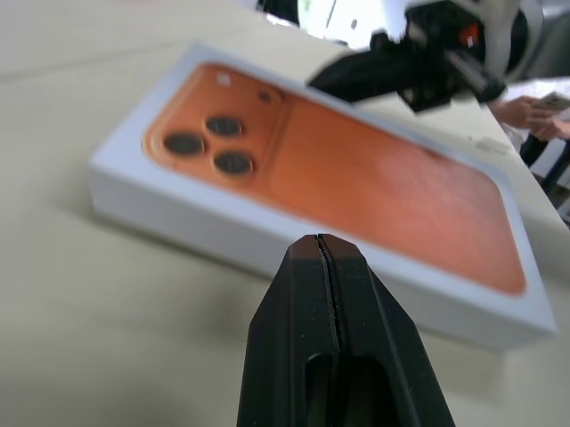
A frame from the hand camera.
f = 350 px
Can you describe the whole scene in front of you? A white box with a picture of an orange, three-camera phone on its top lies on a pale tabletop. The dark tip of your gripper is in the foreground, and another black gripper-like device reaches in near the far side of the box. In the blurry background at the right, a person's hands are partly visible.
Next, the distance between the point at 329,178 and the point at 330,201. It's about 13 mm.
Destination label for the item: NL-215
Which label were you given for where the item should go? NL-215
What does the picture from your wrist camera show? It shows a white phone box with an orange phone pictured on top, lying on a pale surface beyond a dark gripper.
